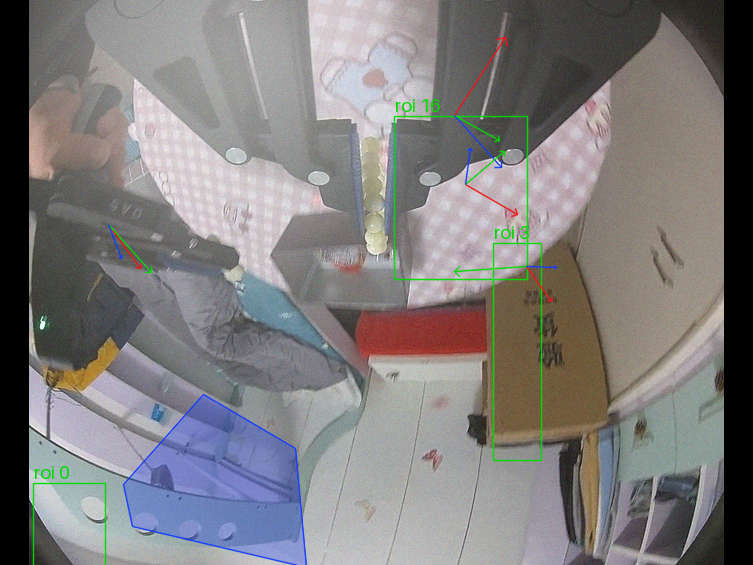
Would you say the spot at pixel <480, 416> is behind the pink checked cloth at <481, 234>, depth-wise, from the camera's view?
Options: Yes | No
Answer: Yes
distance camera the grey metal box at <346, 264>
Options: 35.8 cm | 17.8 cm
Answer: 35.8 cm
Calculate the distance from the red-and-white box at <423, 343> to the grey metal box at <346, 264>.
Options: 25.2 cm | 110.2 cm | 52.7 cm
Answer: 110.2 cm
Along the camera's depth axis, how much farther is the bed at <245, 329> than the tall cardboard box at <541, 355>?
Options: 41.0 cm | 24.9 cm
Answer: 41.0 cm
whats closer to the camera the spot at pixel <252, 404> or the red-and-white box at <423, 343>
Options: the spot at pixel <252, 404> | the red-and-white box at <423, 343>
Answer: the red-and-white box at <423, 343>
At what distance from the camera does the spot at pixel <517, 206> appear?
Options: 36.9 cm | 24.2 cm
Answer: 24.2 cm
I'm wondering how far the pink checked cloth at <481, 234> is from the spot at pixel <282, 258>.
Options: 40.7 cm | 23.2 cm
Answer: 23.2 cm
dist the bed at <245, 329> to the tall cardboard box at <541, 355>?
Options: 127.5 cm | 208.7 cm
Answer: 127.5 cm
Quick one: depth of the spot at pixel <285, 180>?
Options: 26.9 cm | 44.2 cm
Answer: 26.9 cm
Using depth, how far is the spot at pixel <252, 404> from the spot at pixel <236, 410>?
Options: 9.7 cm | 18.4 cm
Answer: 18.4 cm
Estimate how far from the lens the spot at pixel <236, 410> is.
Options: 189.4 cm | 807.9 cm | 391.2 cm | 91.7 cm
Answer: 189.4 cm
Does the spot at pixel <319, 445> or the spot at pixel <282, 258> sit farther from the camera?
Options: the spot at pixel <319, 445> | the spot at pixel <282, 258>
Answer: the spot at pixel <319, 445>
